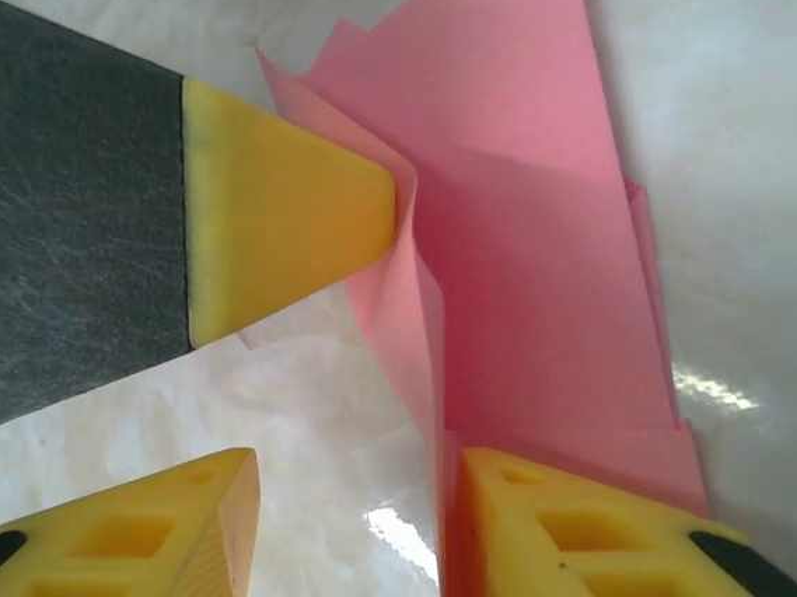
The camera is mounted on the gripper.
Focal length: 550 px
What forward distance along the gripper's axis separates the fingertips from the paper located at (475, 84) (cm)? A rough figure will do. Approx. 5 centimetres.
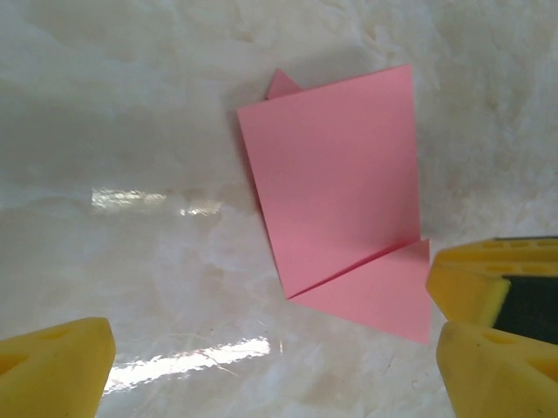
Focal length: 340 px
What forward distance along the gripper's axis separates the fingertips from the paper located at (332, 150) (cm)? A rough figure will do. Approx. 10 centimetres.
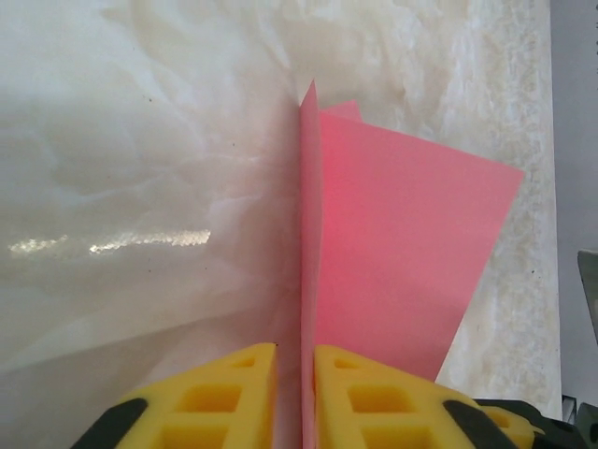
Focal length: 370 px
What forward distance along the gripper's axis separates the fingertips from the pink paper sheet located at (383, 238) (cm)? A rough figure will do. Approx. 6 centimetres.
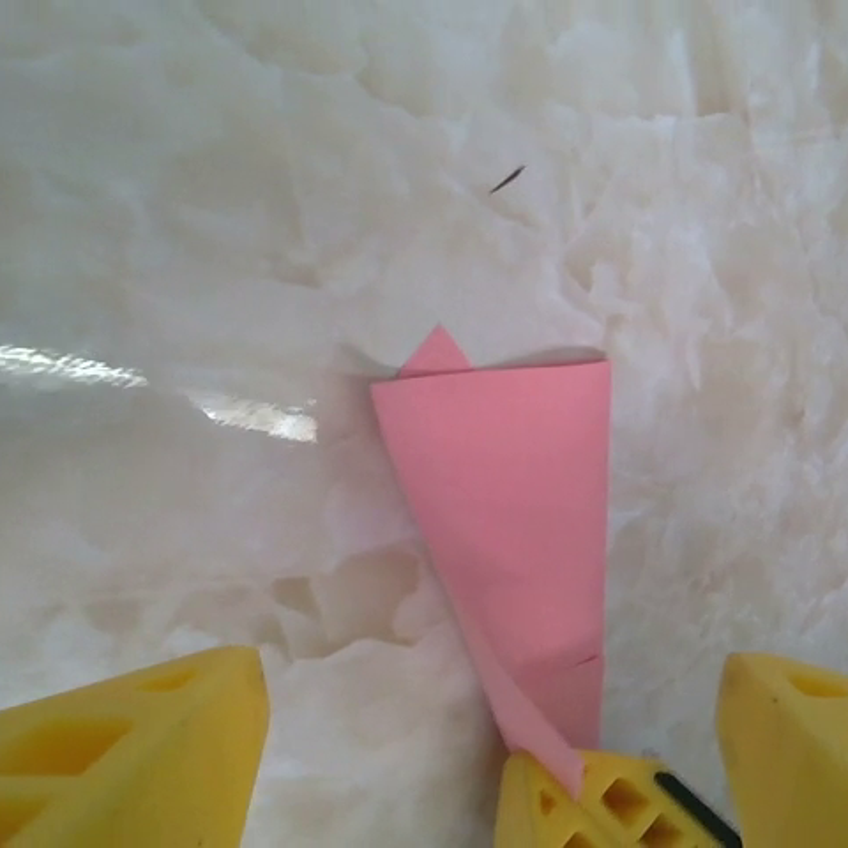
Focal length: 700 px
What forward distance along the gripper's axis separates the fingertips from the paper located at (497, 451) (cm)? A rough figure will do. Approx. 10 centimetres.
